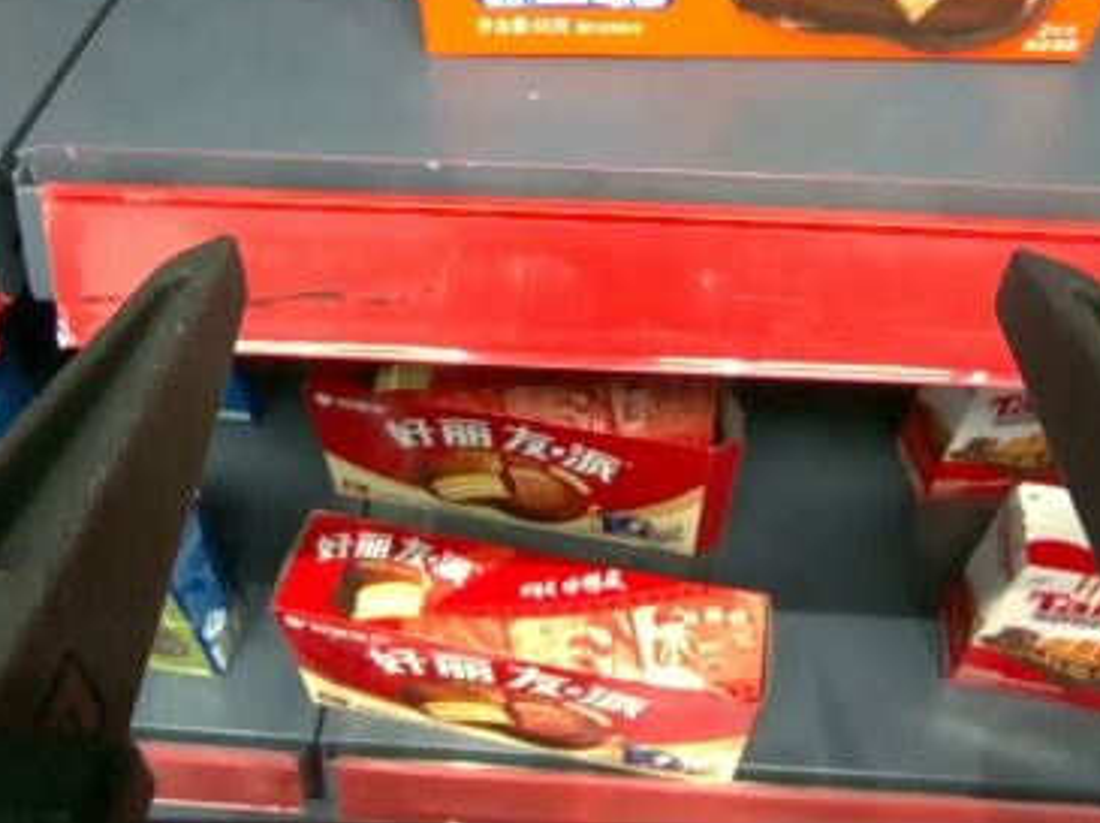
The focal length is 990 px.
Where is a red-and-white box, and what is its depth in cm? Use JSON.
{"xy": [580, 661], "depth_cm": 47.5}
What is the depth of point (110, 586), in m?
0.08
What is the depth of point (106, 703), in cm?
8.3
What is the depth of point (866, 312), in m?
0.24
